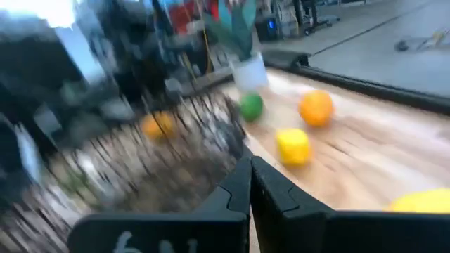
Determine where the lime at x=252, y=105 lies with respect to the gripper's fingertips, reporting x, y, z in cm with camera axes x forward, y right, z down.
[35.7, 4.0, -6.6]
